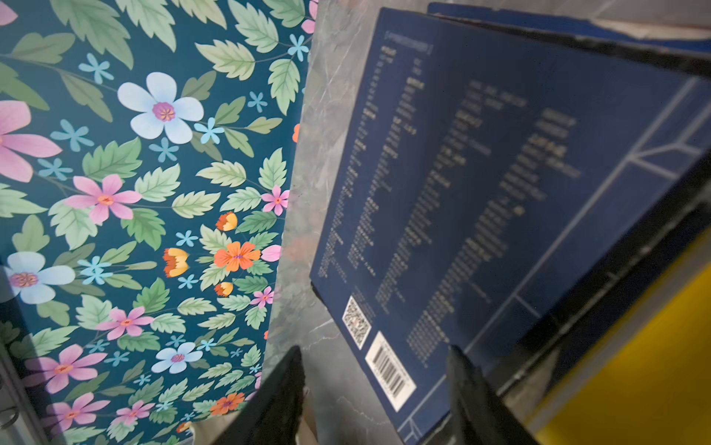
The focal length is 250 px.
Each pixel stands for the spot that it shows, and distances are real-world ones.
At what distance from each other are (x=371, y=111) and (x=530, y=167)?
9.0cm

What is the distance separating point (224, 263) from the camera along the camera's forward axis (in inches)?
19.30

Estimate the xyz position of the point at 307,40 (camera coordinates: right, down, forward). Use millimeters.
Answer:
(-87, -243, 367)

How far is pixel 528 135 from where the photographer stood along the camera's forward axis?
3.47 inches

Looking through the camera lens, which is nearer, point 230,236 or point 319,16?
point 319,16

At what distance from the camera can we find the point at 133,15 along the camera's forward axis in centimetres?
27.6

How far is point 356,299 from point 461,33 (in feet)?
0.486

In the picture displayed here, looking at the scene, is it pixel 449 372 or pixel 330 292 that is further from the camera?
pixel 330 292

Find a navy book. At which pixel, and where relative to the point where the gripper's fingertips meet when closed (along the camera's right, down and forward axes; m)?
(500, 173), offset (0.051, -0.066, 0.001)

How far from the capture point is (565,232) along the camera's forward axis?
82 millimetres

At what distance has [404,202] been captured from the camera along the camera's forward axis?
0.432ft

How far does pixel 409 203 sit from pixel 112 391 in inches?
29.43

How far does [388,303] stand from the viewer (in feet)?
0.482

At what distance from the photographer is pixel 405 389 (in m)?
0.140

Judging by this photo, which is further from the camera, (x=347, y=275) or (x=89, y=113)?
(x=89, y=113)

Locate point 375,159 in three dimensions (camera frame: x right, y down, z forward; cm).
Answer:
(0.5, -3.2, 14.7)

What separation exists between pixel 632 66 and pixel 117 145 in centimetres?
47.6

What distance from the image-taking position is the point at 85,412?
504 millimetres
